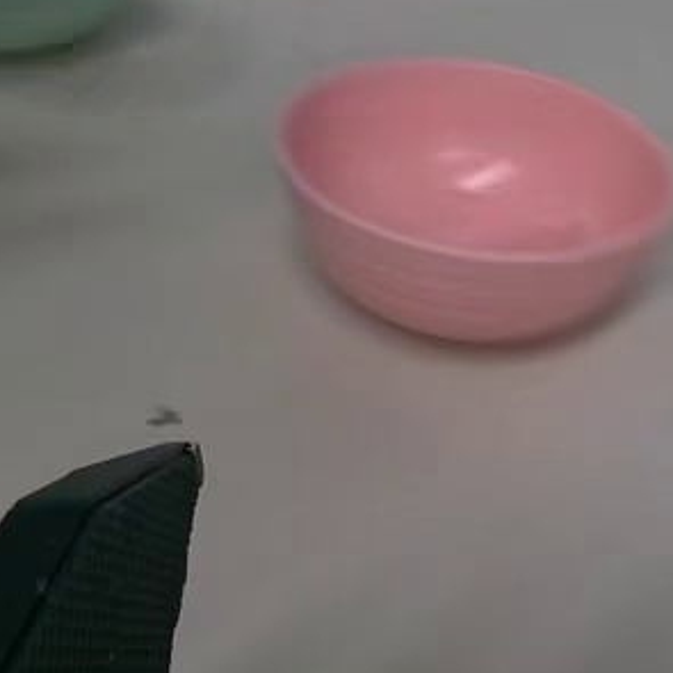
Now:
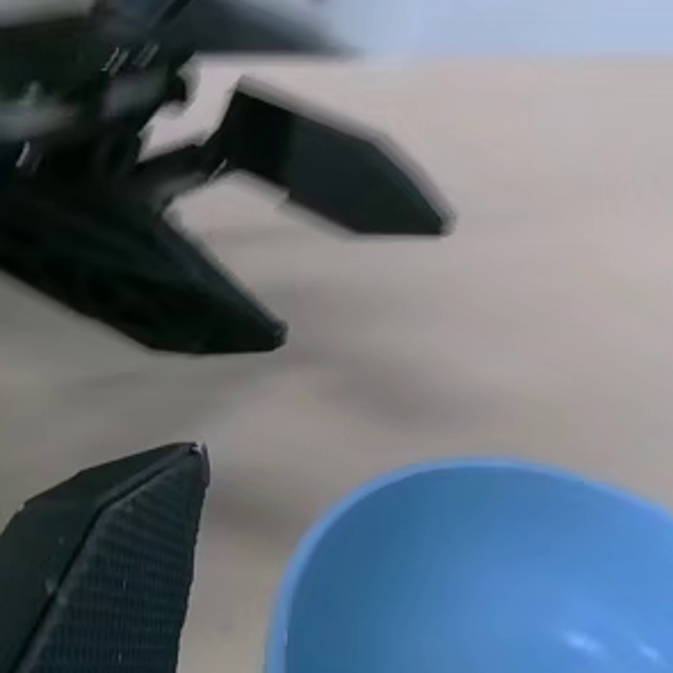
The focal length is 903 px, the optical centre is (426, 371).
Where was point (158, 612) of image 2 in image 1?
on the gripper
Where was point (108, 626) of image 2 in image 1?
on the gripper
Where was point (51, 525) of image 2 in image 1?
on the gripper
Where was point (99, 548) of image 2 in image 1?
on the gripper
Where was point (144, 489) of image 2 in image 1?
on the gripper
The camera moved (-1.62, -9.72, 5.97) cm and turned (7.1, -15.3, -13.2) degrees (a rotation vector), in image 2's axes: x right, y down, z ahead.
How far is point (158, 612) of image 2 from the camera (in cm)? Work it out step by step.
In image 1: it moves with the camera, so can't triangulate
Depth by eye ≈ 8.6 cm
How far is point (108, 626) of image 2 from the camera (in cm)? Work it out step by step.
In image 1: it moves with the camera, so can't triangulate
Depth by eye ≈ 7.3 cm
